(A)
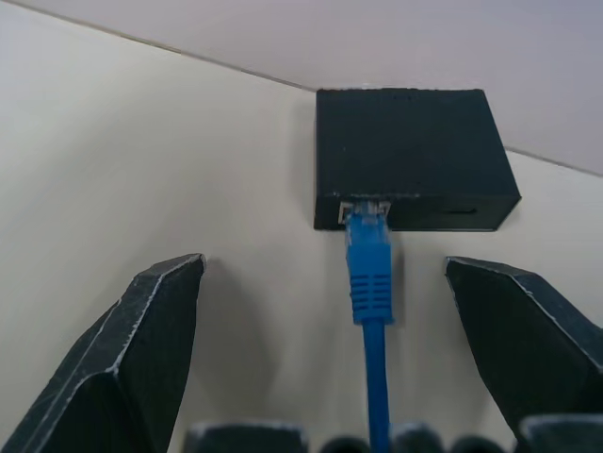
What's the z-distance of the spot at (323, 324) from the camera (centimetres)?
9.7 centimetres.

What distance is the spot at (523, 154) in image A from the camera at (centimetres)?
12.3 centimetres.

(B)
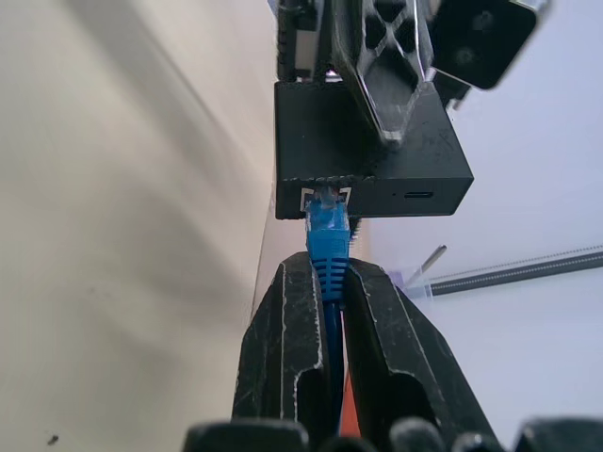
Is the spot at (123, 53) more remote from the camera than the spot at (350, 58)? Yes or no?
Yes.

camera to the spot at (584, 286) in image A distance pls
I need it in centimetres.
10.1 centimetres.

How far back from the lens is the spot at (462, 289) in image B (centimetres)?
77.0 centimetres.

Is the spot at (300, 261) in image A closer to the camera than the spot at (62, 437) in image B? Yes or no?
Yes.

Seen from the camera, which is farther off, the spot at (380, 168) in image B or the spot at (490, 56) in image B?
The spot at (490, 56) in image B.

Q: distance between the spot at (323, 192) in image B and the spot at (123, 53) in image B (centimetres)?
21.3 centimetres.

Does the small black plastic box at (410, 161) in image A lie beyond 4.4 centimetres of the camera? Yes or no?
Yes.

